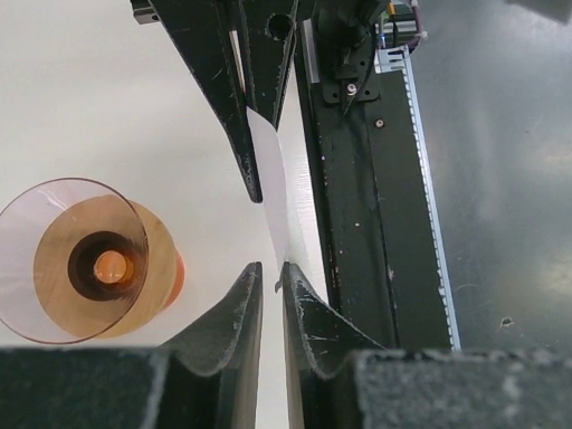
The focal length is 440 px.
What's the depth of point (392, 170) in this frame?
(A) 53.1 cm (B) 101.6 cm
(A)
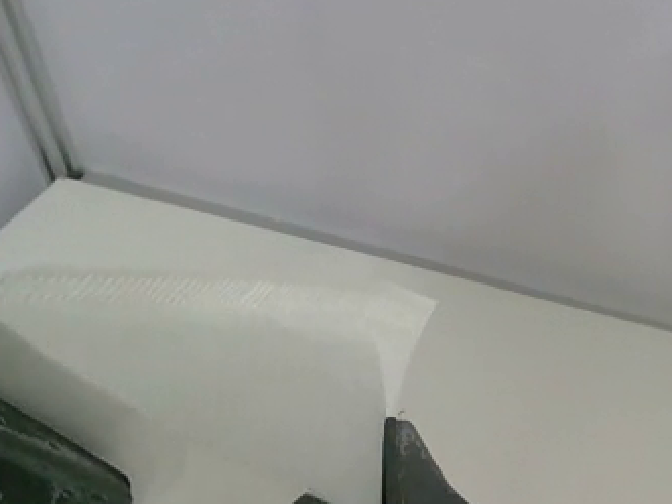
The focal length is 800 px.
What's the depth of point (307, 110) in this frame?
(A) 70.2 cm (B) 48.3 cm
(A)
